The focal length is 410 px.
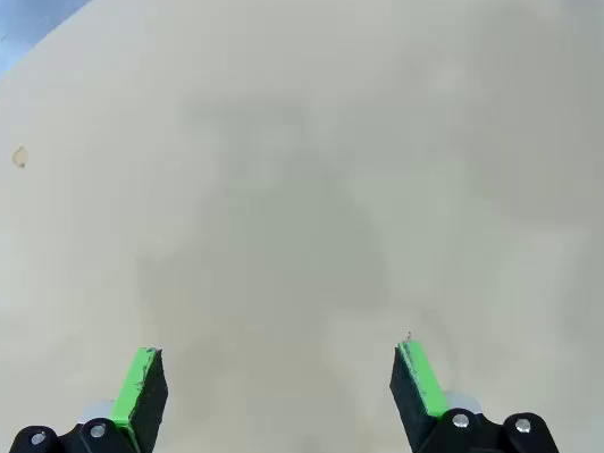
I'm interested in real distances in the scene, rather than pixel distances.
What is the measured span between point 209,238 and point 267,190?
49 mm

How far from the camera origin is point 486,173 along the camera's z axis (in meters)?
0.260

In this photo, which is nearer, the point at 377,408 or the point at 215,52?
the point at 377,408

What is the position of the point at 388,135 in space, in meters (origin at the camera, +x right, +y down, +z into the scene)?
(0.058, -0.061, 0.267)

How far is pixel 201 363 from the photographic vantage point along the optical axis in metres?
0.249

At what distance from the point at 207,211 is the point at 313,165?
7.6cm

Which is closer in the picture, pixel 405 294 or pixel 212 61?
pixel 405 294

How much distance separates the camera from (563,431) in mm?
227

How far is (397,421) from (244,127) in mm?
218

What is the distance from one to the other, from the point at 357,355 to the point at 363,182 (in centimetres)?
11.0

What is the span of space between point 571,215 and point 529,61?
4.82 inches

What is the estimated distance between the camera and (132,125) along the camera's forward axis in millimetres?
279

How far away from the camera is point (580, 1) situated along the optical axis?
0.920 ft

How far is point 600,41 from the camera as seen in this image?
27.3 centimetres

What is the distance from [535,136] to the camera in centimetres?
26.2

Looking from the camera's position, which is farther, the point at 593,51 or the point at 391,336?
the point at 593,51

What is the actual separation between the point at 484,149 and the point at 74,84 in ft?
1.044

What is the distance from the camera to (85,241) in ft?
0.875

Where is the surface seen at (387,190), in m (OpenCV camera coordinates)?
(0.055, -0.023, 0.261)

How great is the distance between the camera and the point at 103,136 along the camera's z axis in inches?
10.97

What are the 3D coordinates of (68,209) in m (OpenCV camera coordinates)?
(-0.172, -0.014, 0.271)
